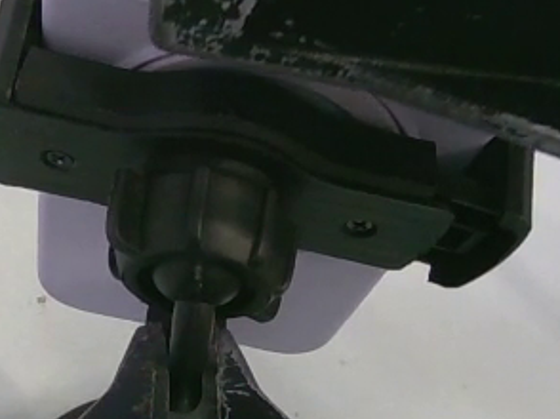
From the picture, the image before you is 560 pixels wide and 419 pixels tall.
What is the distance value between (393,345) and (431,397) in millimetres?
30

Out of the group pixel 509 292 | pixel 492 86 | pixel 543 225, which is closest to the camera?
pixel 492 86

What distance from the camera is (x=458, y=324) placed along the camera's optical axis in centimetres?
40.1

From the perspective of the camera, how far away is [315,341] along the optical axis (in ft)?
0.581

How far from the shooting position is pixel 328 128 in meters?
0.117

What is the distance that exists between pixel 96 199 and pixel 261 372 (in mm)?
232

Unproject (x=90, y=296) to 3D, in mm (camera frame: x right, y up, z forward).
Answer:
(-42, -19, 160)

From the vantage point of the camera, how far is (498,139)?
12.7 cm

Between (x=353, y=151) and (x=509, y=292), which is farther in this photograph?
(x=509, y=292)

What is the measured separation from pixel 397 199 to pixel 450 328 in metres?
0.294

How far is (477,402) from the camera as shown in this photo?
0.373 meters

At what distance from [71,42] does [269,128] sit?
0.034 m

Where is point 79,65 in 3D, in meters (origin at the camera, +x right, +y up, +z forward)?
(-0.031, 0.022, 0.111)

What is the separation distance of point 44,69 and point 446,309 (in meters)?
0.328

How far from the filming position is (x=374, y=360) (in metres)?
0.367

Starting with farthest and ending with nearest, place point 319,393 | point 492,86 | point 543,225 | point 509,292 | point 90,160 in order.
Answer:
1. point 543,225
2. point 509,292
3. point 319,393
4. point 90,160
5. point 492,86

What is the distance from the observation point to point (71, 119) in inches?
4.27

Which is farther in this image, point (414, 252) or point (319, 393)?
point (319, 393)

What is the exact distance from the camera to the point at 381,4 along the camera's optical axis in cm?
8.7

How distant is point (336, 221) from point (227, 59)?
3.9 centimetres

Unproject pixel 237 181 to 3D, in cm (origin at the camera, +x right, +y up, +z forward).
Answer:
(-0.7, 0.4, 11.2)

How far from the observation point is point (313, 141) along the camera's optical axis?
11.5 centimetres
